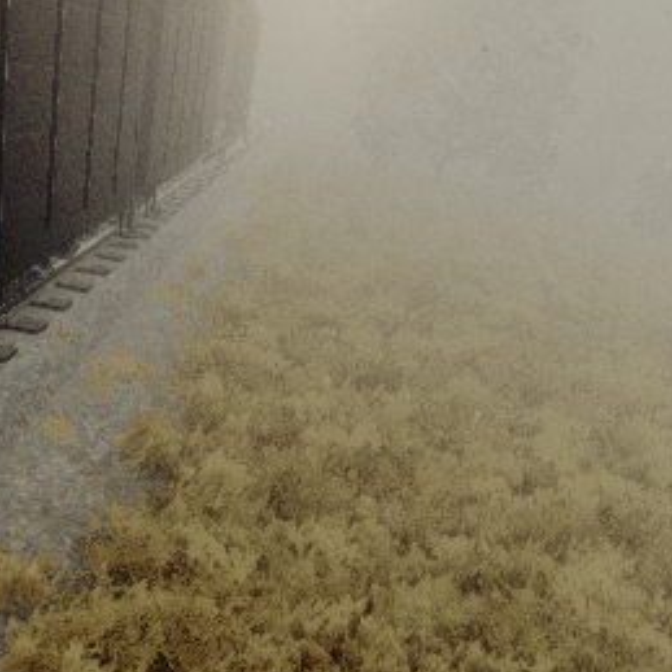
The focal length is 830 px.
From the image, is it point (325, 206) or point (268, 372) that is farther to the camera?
point (325, 206)

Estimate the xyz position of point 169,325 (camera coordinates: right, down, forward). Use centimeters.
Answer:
(-222, -8, 1105)

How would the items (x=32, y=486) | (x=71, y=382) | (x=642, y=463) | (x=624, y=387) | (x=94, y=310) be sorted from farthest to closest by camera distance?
(x=624, y=387) → (x=94, y=310) → (x=642, y=463) → (x=71, y=382) → (x=32, y=486)

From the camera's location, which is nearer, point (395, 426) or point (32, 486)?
point (32, 486)

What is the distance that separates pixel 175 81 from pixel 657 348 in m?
9.83

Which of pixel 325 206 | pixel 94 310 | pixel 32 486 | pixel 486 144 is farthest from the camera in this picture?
pixel 486 144

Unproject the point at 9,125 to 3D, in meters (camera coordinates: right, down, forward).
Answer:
(-2.47, -1.53, 6.42)

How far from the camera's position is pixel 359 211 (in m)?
26.6

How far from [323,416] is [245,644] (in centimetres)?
449

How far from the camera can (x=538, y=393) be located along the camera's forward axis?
38.1ft

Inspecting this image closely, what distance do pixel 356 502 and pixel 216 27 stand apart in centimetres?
1276

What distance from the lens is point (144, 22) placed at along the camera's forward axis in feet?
35.1

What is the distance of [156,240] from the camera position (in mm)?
15353

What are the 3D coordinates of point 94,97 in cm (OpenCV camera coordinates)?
(-245, -234, 868)

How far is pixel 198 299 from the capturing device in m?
12.2

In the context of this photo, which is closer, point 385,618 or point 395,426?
point 385,618

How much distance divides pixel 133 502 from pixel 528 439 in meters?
5.29

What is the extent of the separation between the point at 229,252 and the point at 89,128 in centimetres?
747

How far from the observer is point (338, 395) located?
10285 mm

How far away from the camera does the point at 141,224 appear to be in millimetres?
16131

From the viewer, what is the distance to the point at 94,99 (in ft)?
28.5

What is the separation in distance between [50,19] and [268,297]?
6.90 m

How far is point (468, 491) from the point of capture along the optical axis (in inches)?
310
